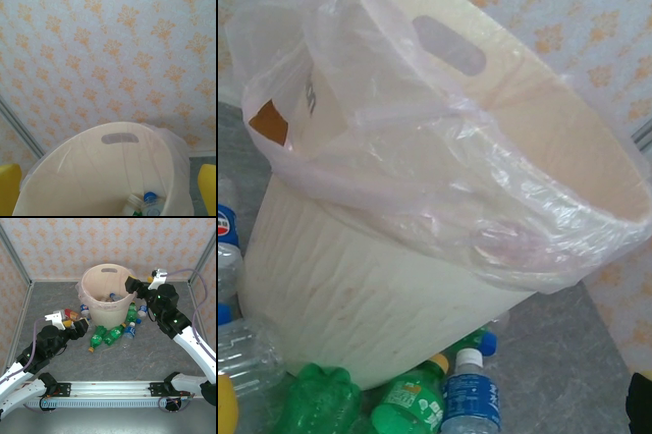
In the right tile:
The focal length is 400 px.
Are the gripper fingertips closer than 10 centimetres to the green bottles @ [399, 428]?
No

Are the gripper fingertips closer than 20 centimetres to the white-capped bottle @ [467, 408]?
No

